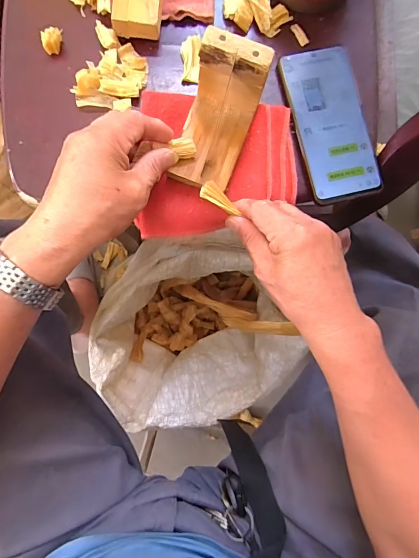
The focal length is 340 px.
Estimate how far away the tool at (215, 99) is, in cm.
30.6
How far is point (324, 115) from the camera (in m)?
0.354
